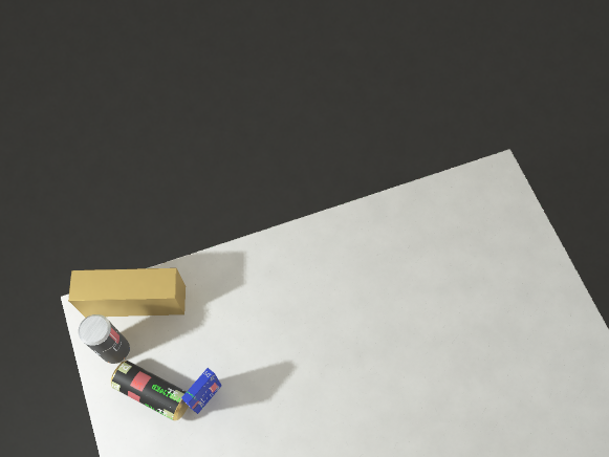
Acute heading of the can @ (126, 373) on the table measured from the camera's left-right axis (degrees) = 27
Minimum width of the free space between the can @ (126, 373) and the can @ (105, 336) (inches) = 0.5
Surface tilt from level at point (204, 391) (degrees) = 89
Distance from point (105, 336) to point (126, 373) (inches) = 3.6
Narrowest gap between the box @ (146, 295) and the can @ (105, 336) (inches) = 1.5
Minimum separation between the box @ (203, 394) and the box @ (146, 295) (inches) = 5.4
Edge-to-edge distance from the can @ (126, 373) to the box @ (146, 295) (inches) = 3.6
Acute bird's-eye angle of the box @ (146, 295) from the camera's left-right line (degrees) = 1
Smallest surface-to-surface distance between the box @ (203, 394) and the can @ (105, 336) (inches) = 6.0
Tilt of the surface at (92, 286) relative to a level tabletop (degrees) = 0
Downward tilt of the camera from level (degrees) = 65
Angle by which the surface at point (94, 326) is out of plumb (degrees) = 90
